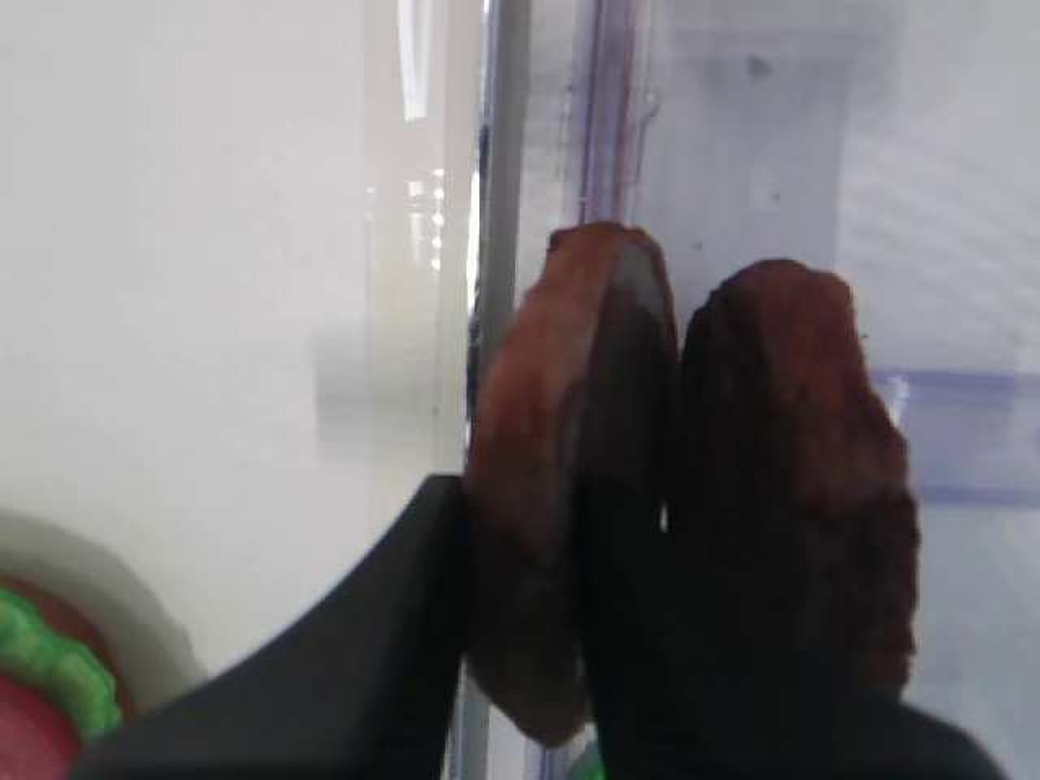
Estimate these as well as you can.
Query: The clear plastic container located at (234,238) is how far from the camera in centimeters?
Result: The clear plastic container located at (234,238) sits about 18.1 cm away.
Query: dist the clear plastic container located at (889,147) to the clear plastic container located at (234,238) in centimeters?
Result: Close to 15.0 cm.
